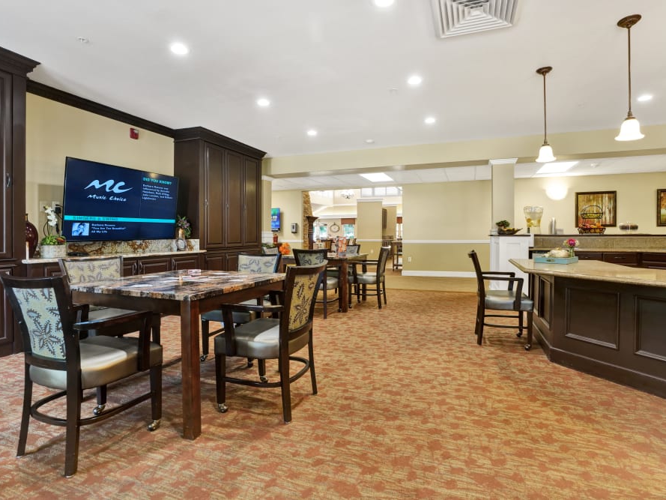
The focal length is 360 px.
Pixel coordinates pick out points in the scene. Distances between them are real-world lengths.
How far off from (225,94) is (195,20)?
4.95ft

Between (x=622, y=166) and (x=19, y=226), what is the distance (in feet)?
33.7

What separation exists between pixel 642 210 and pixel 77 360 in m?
10.9

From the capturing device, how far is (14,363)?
3182mm

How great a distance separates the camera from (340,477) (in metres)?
1.63

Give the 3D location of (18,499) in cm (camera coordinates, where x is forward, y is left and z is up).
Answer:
(148, 131, -104)

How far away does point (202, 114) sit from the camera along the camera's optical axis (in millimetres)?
5056

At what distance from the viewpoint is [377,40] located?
3.15 metres

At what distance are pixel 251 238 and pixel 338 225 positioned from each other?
13.5 metres

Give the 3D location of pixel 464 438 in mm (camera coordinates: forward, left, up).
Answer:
(1958, -711, -1026)

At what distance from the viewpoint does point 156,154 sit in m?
5.59

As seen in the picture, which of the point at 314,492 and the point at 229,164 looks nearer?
the point at 314,492

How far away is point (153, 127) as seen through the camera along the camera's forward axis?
17.9ft

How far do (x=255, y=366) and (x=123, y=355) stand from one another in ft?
4.53

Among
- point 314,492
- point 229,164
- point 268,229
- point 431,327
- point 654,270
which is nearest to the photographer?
point 314,492

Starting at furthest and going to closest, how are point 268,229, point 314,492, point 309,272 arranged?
point 268,229
point 309,272
point 314,492

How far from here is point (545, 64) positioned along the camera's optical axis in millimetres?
3584

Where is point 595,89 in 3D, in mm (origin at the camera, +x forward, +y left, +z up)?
(4172, -3020, 1848)

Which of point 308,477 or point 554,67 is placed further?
point 554,67

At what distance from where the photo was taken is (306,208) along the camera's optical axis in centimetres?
1255

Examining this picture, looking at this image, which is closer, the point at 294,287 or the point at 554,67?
the point at 294,287

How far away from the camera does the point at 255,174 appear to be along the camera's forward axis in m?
7.21

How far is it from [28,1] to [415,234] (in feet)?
29.6
